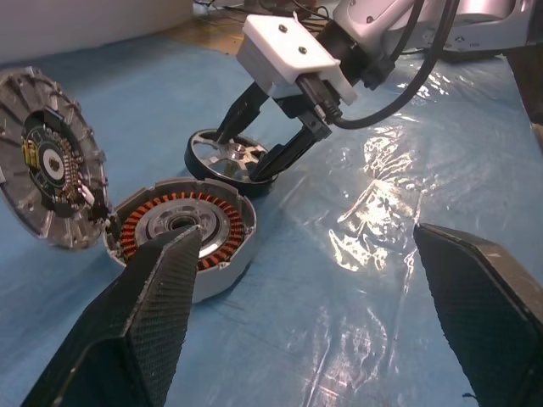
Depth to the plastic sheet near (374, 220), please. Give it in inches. 10.8 inches
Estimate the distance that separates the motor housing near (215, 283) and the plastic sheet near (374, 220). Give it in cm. 14.6 centimetres
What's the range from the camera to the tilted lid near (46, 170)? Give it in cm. 16.0 centimetres
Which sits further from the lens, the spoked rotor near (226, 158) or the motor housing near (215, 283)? The spoked rotor
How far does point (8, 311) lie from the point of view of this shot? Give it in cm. 18.5 centimetres
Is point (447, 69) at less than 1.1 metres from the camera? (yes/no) Yes
